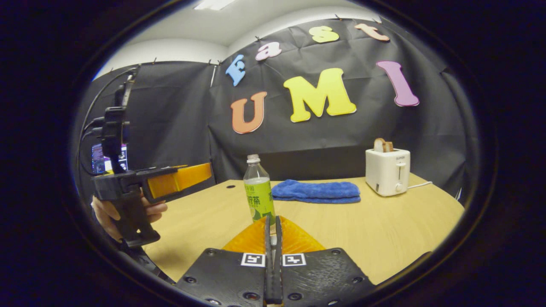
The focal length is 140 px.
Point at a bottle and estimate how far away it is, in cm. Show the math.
Location: (257, 181)
Opposite edges: (246, 192), (270, 188)
Apparent size = √((270 - 246)² + (192 - 188)²) = 24 px
Actual size ≈ 5.2 cm
Depth = focal length × actual size / apparent size = 140 × 5.2 / 24 = 30.3 cm
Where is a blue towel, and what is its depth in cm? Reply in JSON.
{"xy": [330, 192], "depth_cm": 40.9}
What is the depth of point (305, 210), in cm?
37.8
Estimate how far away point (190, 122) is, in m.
0.98
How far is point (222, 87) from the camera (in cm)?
102.9
